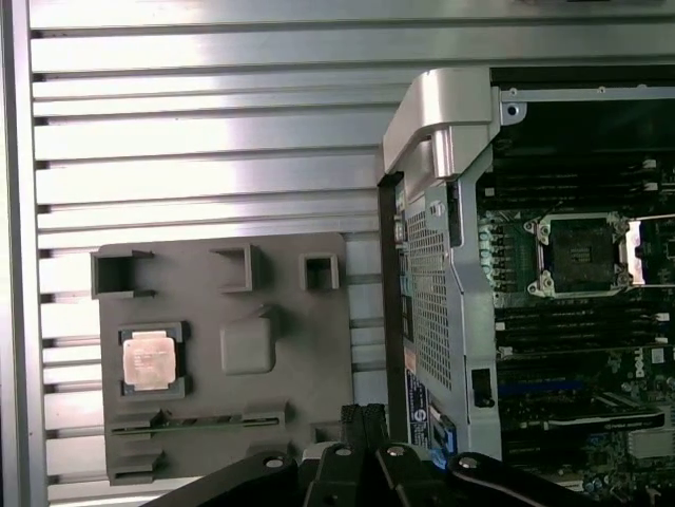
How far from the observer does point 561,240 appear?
37.1 centimetres

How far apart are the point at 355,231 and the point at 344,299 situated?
6.3 cm

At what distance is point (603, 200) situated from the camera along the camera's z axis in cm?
37.5

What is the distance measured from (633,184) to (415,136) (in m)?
0.26

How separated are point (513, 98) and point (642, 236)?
25.1 cm

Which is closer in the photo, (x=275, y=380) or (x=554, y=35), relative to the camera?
(x=275, y=380)

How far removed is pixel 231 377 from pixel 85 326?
138mm

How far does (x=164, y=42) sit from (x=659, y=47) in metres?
0.47

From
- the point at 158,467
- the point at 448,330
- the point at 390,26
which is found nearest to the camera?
the point at 448,330

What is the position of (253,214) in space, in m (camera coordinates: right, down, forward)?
(-0.075, -0.040, 0.380)

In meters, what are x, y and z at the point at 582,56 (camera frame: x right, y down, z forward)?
(0.237, -0.195, 0.397)

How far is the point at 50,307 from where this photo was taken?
369mm

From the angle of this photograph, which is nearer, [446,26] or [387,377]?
[387,377]

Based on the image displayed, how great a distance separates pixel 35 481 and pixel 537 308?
46.8 centimetres

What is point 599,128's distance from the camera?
28.3cm

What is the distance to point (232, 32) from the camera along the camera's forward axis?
15.10 inches

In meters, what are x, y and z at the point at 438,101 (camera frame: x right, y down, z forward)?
(0.054, -0.083, 0.219)

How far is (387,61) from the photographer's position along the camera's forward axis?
38.9 centimetres

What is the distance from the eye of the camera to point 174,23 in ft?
1.25

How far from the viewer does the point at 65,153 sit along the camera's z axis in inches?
14.70

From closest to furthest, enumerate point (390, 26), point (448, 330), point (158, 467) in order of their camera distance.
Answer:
1. point (448, 330)
2. point (158, 467)
3. point (390, 26)

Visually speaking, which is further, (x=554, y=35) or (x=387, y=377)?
(x=554, y=35)

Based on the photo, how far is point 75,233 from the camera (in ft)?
1.22
